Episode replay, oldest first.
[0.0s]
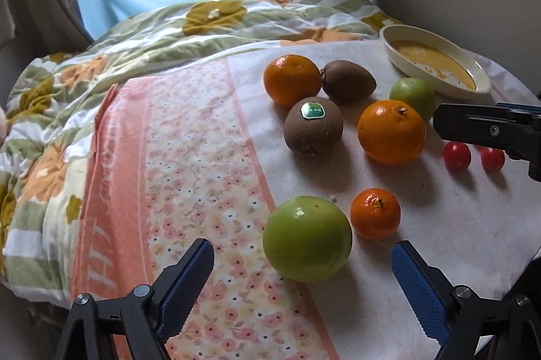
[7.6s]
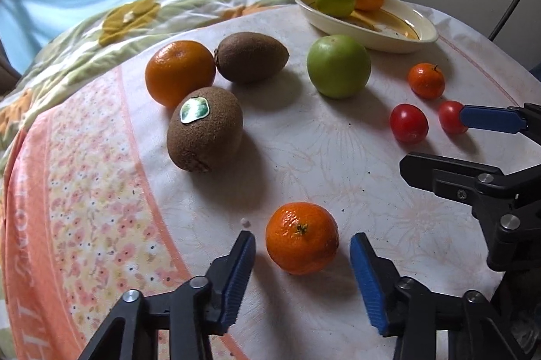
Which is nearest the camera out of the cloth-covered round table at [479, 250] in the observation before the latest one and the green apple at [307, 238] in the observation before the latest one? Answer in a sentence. The green apple is nearer.
